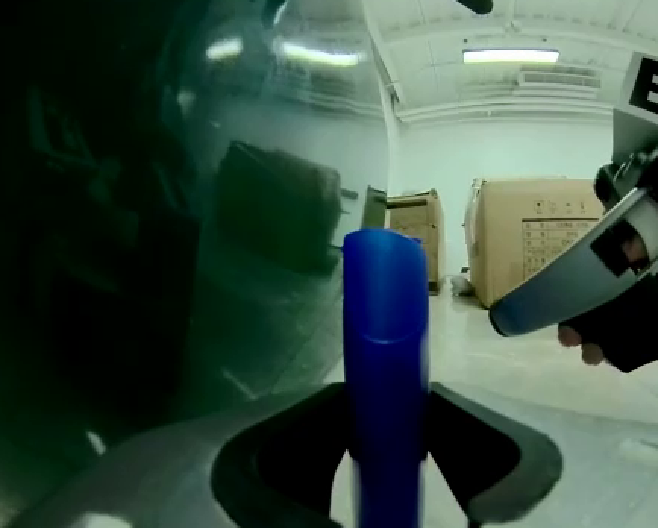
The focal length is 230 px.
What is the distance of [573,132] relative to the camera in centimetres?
190.2

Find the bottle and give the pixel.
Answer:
(385,380)

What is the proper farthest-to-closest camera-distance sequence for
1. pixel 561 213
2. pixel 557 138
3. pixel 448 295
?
pixel 557 138 > pixel 448 295 > pixel 561 213

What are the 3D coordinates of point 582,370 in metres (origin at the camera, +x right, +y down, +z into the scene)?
(0.349, 0.155, 0.178)

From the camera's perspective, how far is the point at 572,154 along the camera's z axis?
1954mm

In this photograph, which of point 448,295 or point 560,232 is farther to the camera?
point 448,295

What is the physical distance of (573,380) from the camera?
16.9 centimetres

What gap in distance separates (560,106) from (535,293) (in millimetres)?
4135

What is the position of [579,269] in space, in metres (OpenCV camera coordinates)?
(0.096, 0.001, 0.055)

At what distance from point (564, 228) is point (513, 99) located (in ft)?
10.445

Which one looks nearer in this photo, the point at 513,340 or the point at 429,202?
the point at 513,340

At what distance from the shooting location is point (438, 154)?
116.66 inches

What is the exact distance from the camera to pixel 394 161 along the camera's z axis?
285.3 centimetres

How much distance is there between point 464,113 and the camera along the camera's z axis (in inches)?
104.09

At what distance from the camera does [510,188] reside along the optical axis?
561mm

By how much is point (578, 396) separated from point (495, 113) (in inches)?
158.40

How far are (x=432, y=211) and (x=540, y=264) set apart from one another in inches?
22.48

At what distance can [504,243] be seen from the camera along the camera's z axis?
0.576 meters
